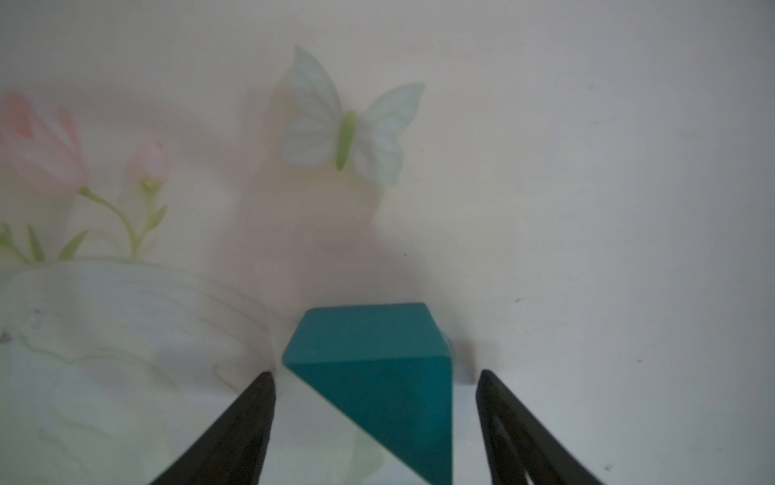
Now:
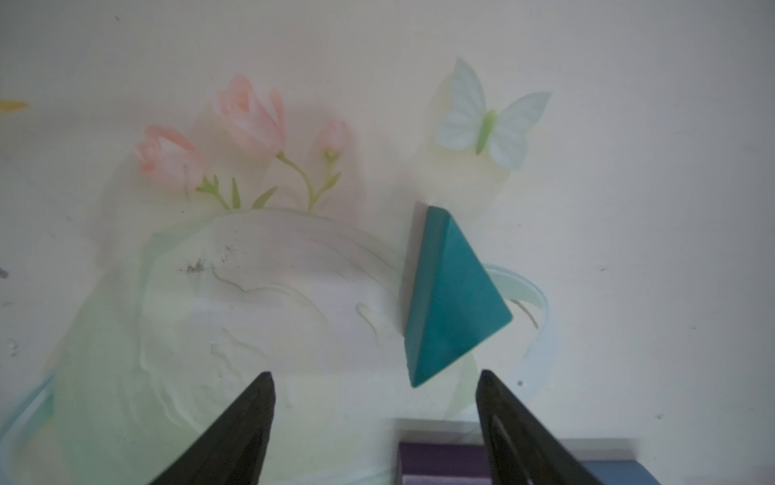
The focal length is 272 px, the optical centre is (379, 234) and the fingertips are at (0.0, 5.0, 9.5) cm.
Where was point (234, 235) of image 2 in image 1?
[42, 295]
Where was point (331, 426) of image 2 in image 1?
out of view
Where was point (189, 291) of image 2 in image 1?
out of view
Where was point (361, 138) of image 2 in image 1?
[185, 161]
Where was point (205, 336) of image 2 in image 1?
[30, 418]
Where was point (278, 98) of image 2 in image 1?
[69, 120]
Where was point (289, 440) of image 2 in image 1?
out of view
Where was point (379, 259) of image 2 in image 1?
[233, 311]
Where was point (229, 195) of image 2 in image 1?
[27, 245]
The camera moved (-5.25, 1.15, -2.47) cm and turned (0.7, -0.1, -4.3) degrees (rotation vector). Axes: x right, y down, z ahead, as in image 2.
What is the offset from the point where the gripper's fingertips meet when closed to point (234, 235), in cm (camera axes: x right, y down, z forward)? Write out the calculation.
In image 1: (42, 295)
Lens distortion: small
Without the rotation = (42, 295) rotated by (-0.7, 0.1, 4.3) degrees = (39, 273)
Shift in x = 39 - 234 = -195 px
Pixels from centre = 39 - 379 = -340 px
Depth = (focal length × move right - pixels from centre × move ahead) / shift = (272 × (-5.25) - (-340) × (-2.47)) / (-195) = (-1428 - 839.8) / (-195) = -2267.8 / (-195) = 11.6 cm
Right of the camera = (x - centre x) × depth / focal length = (234 - 379) × 11.6 / 272 = -6.2 cm
Down from the camera = (y - centre y) × depth / focal length = (235 - 234) × 11.6 / 272 = 0.0 cm
Offset = (right, down, depth) - fingertips = (-6.2, 0.0, 11.6) - (0.0, 5.0, 9.5) = (-6.2, -5.0, 2.1) cm
Between the fingers? no
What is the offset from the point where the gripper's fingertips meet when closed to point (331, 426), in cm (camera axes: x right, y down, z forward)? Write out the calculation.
In image 1: out of view, so can't triangulate
Depth by eye ≈ 13.0 cm
Right of the camera ≈ -2.3 cm
Down from the camera ≈ 8.6 cm
Offset = (right, down, depth) - fingertips = (-2.3, 8.6, 13.0) - (0.0, 5.0, 9.5) = (-2.3, 3.6, 3.5) cm
Between the fingers? no
